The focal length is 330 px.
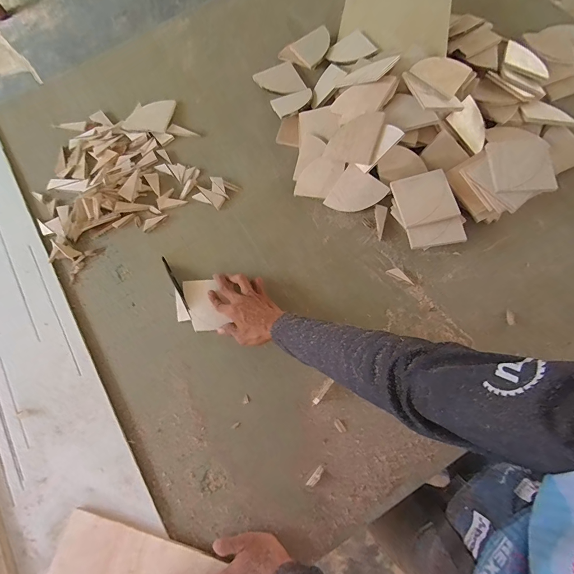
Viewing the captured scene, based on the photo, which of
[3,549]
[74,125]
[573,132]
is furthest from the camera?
[74,125]

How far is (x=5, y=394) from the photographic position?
59.4 cm

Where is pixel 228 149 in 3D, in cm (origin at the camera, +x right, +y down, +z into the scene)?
(-13.1, -31.0, 73.9)

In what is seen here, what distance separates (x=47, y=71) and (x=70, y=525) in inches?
88.51

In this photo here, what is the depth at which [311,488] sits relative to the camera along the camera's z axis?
1.752 ft

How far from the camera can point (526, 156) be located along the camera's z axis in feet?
1.938

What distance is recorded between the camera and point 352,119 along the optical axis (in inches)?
26.16

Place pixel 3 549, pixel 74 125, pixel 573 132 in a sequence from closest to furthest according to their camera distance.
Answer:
1. pixel 3 549
2. pixel 573 132
3. pixel 74 125

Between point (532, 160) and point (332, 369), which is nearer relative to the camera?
point (332, 369)

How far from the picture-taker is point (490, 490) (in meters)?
0.461

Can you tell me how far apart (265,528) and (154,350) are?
0.355 metres

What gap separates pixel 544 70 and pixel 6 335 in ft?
4.033

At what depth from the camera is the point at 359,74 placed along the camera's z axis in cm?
67.9

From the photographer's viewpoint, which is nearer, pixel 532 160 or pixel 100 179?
pixel 532 160

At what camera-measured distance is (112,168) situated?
2.393ft

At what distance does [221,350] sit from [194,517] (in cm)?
27.0

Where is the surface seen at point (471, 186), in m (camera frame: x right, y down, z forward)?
(0.341, -0.185, 0.605)

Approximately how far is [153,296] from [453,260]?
0.591m

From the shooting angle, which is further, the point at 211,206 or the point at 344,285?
the point at 211,206

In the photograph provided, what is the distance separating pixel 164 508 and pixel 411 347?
0.483 meters

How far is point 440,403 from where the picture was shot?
302 mm

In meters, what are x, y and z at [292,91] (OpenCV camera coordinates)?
(0.014, -0.460, 0.771)

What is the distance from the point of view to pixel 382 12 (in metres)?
0.721
